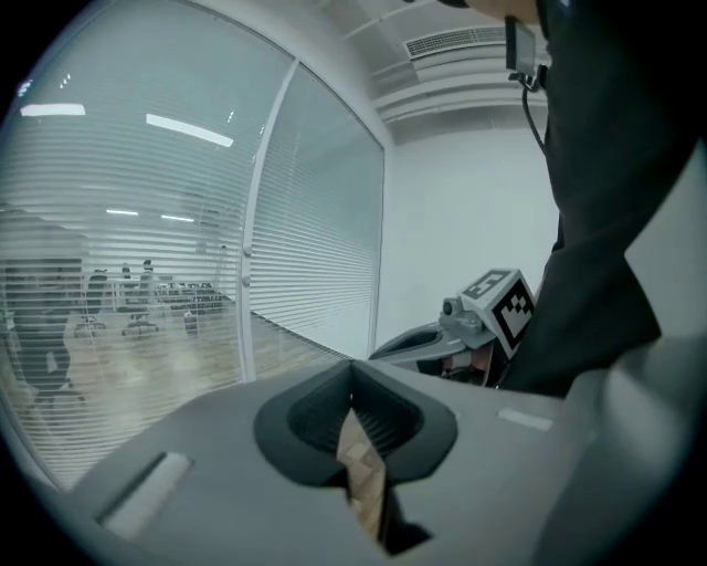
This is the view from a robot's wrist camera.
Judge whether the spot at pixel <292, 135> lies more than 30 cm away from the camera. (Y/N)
Y.
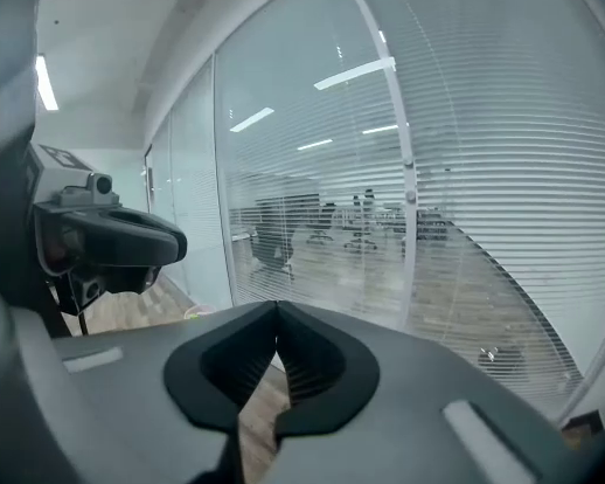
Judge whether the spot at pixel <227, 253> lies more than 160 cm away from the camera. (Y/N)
N.
